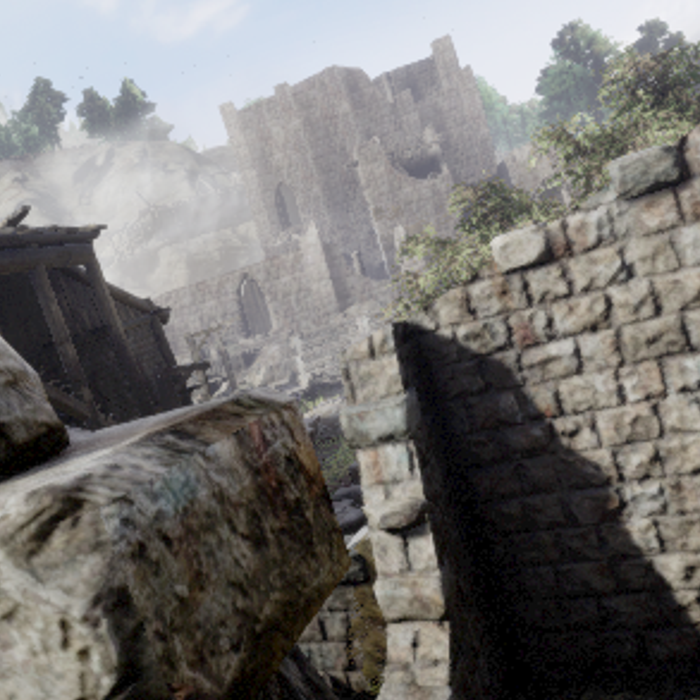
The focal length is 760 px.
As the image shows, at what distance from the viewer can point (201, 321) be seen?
48.5m

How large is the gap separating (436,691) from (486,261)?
948 cm

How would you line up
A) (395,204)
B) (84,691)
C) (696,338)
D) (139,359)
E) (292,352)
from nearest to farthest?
(84,691), (696,338), (139,359), (292,352), (395,204)

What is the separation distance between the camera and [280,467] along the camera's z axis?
146 cm

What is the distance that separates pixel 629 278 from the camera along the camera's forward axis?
9683 millimetres

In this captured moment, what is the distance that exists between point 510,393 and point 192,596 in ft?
31.1

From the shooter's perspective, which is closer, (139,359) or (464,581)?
(464,581)

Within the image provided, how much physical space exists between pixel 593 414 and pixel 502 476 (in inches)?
54.3

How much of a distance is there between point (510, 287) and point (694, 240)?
1974 millimetres

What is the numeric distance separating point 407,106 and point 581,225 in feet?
195

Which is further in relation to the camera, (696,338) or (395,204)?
(395,204)

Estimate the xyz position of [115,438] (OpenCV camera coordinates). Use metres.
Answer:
(-0.45, 0.17, 1.42)

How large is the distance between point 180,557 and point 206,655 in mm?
146

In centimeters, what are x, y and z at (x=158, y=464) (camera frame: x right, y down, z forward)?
(-29, 17, 113)

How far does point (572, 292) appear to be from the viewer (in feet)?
32.4

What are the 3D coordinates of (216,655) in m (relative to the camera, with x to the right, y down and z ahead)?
(-0.20, 0.45, 1.11)

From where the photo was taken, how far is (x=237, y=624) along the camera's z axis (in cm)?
118

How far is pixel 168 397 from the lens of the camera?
18858mm

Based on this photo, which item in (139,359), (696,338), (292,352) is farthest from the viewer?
(292,352)

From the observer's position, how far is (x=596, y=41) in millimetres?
83221

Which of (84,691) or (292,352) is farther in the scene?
(292,352)

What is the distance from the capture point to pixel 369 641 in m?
11.6

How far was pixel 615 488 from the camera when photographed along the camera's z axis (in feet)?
33.4
